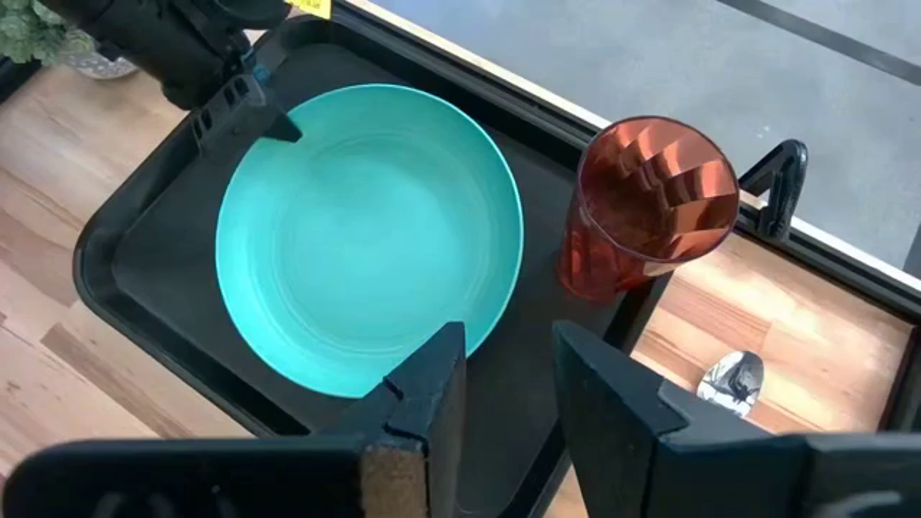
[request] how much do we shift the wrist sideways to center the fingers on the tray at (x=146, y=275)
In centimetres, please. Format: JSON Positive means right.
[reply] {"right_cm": -30.2}
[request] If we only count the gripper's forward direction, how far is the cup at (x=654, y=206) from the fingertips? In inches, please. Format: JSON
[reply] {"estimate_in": 8.1}
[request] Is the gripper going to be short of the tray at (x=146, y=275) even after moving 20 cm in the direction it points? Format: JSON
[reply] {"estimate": true}
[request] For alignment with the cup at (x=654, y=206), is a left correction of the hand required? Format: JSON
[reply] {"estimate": false}
